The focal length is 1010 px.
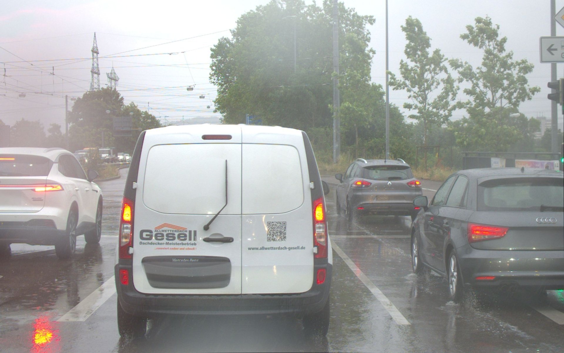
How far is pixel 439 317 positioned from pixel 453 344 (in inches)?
11.0

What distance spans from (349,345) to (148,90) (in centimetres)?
253

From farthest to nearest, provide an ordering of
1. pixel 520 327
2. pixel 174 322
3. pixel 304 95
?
pixel 304 95, pixel 520 327, pixel 174 322

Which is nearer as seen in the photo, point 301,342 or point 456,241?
point 301,342

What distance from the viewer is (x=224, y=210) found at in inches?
299

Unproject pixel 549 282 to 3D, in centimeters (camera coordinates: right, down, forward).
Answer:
(258, 104, 965)

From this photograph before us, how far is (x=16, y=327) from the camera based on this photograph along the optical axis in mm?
14220

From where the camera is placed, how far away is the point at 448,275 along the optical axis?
1008 centimetres

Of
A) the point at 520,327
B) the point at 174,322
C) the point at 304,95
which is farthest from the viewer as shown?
the point at 304,95

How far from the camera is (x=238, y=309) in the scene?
758 centimetres

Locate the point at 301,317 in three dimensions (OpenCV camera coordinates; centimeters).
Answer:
(16, 109, 765)

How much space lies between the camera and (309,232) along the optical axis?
7.68 meters

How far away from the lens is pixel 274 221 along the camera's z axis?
300 inches

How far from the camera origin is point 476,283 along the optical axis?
31.9ft

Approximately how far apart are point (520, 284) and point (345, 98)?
57454 mm

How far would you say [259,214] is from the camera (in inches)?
300

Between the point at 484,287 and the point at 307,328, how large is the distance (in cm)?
264

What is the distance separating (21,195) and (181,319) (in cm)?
726

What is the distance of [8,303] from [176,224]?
7.32 meters

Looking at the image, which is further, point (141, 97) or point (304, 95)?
point (304, 95)

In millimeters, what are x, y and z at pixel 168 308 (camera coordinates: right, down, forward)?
(-845, 1015, 7590)

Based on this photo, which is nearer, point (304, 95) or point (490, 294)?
point (490, 294)

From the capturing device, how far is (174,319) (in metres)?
7.55
